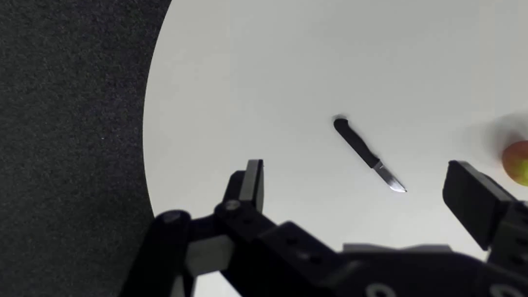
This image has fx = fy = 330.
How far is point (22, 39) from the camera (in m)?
1.326
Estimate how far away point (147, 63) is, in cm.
130.4
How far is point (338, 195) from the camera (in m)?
0.587
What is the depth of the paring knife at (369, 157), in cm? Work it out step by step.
True span ≈ 16.8 cm
Opposite edges: (336, 118), (398, 191)
Span in pixels = sqrt((398 - 336)^2 + (191 - 118)^2) = 96 px
Distance = focal length * true span / span in pixels = 330 * 16.8 / 96 = 57.8 cm
